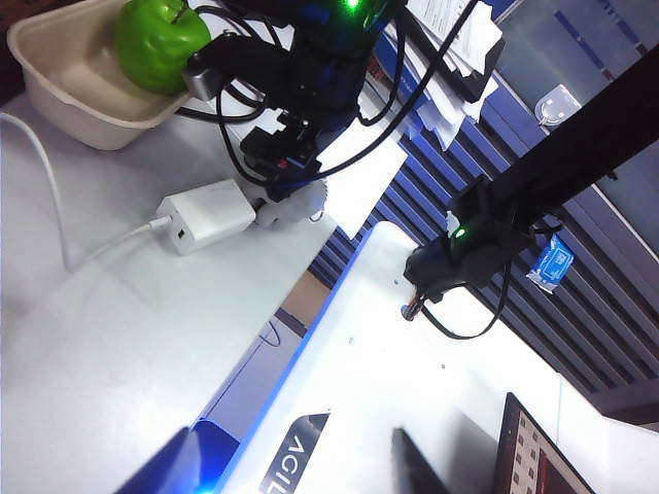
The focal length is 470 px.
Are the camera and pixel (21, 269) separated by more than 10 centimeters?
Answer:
Yes
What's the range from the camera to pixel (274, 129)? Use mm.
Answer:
About 525 millimeters
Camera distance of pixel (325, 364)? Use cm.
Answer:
About 42 centimeters
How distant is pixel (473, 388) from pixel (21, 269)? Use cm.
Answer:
About 45 centimeters
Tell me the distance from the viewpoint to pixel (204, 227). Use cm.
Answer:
About 38 centimeters
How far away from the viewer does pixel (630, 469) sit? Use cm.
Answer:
About 60 centimeters
